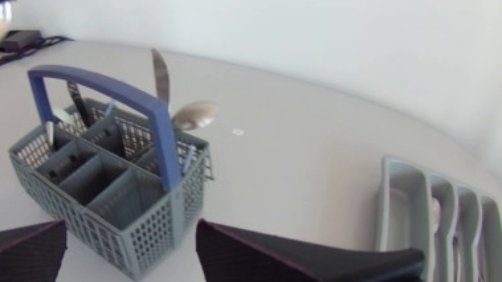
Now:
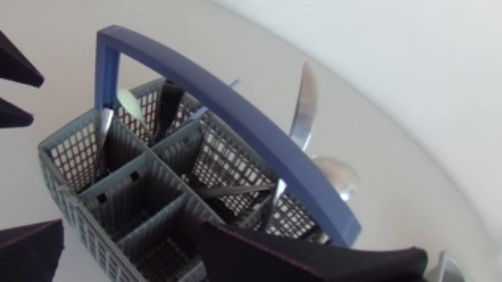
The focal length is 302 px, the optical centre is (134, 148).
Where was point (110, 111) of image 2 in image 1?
[51, 122]
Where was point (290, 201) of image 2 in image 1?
[176, 141]
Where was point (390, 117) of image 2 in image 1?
[314, 82]
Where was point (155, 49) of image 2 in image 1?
[51, 67]
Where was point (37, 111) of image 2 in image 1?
hidden
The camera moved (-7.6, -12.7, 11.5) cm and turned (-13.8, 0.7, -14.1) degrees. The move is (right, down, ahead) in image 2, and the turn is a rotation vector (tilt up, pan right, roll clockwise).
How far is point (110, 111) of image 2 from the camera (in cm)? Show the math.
In image 1: (51, 122)
Lens distortion: small
Corrected for the turn = (51, 122) rotated by (13.8, -0.7, 14.1) degrees = (61, 24)
Shift in y = 24 - 111 = -87 px
Pixels from centre = 24 - 148 = -124 px
Depth = (focal length × move down - pixels from centre × move ahead) / shift = (302 × (-12.7) - (-124) × 11.5) / (-87) = (-3835.4 - (-1426)) / (-87) = -2409.4 / (-87) = 27.7 cm
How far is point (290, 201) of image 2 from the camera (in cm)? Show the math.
In image 1: (176, 141)
Lens distortion: too large to triangulate
Depth by eye ≈ 23.1 cm
